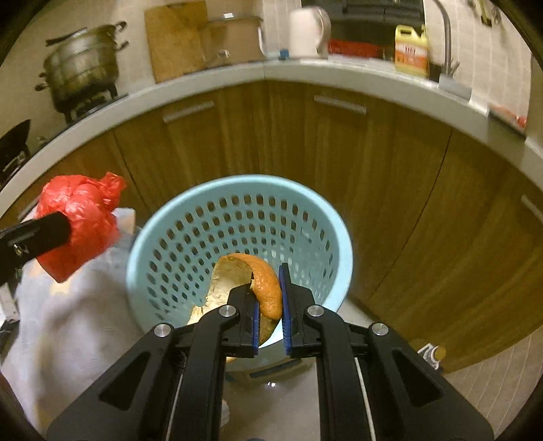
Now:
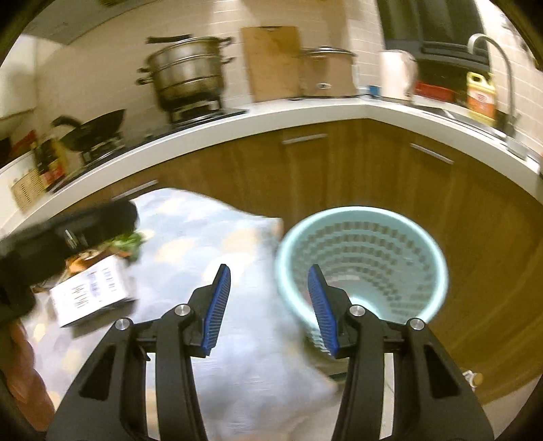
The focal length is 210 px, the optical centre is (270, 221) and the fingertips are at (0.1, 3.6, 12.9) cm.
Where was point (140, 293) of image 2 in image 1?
[21, 313]
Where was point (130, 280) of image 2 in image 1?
[15, 300]
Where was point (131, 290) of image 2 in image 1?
[13, 311]
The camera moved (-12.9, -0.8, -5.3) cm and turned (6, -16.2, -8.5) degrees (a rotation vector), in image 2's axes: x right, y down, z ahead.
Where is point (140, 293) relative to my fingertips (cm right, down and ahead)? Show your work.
In image 1: (21, 313)
Lens distortion: too large to triangulate
Estimated depth ~ 21.4 cm
Right of the camera ~ -16.4 cm
Down from the camera ~ 9.1 cm
Offset = (right, down, depth) - fingertips = (-16.4, 9.1, 21.4) - (0.1, 3.6, 12.9) = (-16.5, 5.5, 8.5) cm
Between the fingers? no
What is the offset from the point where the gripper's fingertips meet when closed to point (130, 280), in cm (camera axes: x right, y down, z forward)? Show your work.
In image 1: (15, 300)
Lens distortion: too large to triangulate
Estimated depth ~ 23.2 cm
Right of the camera ~ -19.3 cm
Down from the camera ~ 8.1 cm
Offset = (right, down, depth) - fingertips = (-19.3, 8.1, 23.2) - (0.1, 3.6, 12.9) = (-19.4, 4.5, 10.3) cm
Between the fingers? no
